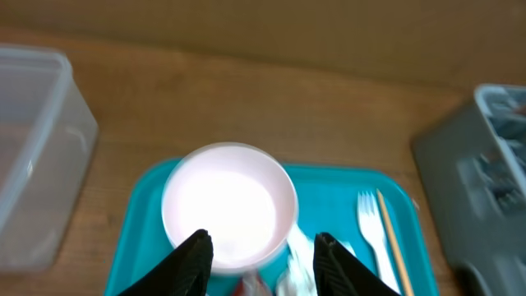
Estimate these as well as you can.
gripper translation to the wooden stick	Right: 139 millimetres, down: 151 millimetres, forward: 119 millimetres
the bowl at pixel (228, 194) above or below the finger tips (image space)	Above
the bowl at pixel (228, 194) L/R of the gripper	Left
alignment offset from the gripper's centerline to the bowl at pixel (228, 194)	Left: 34 millimetres, down: 85 millimetres
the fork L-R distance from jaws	Right: 117 millimetres
